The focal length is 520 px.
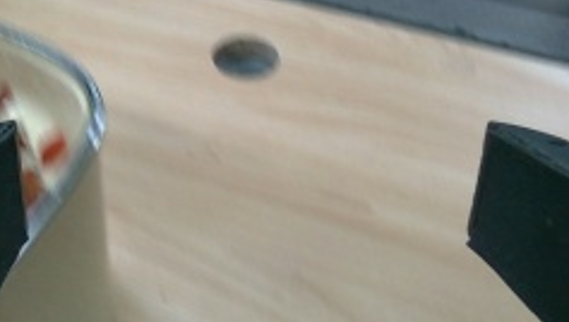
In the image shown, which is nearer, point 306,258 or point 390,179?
point 306,258

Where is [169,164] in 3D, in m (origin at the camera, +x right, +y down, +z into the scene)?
(-0.071, 0.002, 0.313)

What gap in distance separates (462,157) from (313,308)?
0.143m

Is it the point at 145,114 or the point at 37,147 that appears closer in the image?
the point at 37,147

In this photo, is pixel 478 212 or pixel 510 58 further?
pixel 510 58

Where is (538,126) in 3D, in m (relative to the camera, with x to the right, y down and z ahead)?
(0.163, -0.024, 0.368)

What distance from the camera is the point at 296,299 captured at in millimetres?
268

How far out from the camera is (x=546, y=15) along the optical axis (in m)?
1.568

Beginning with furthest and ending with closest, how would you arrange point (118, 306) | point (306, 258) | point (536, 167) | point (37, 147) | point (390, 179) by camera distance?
point (390, 179), point (306, 258), point (118, 306), point (37, 147), point (536, 167)

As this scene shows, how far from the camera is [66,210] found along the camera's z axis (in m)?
0.157

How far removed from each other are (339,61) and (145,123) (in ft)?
0.500

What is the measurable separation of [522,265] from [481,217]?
0.036 ft

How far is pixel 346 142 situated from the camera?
0.340m

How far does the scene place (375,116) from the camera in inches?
14.10

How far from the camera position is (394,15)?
1.502m

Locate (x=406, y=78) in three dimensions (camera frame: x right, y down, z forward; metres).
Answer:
(0.086, -0.060, 0.387)

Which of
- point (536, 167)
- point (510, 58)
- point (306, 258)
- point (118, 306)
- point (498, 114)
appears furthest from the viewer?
point (510, 58)

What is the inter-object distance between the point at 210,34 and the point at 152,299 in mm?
220

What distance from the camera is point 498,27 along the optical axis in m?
1.511

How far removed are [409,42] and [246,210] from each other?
0.668ft

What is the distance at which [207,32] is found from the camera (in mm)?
402

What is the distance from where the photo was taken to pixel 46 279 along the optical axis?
0.161 m

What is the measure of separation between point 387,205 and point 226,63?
0.506 feet
